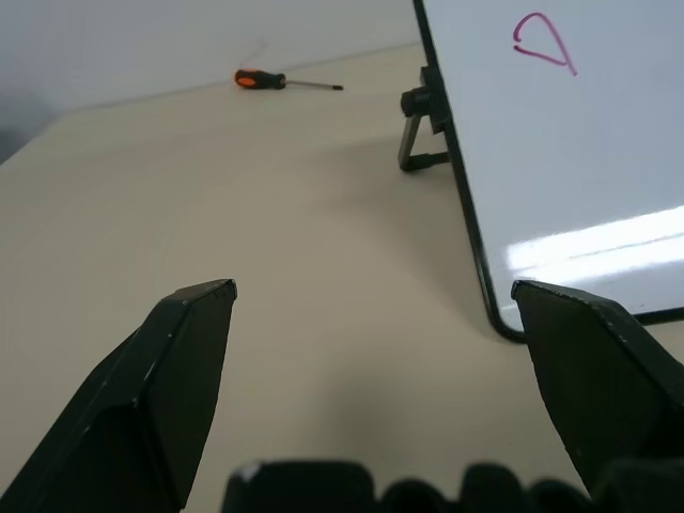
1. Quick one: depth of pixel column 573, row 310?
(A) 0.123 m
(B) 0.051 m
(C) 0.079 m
(C)
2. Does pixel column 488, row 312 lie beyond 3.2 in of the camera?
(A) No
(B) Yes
(B)
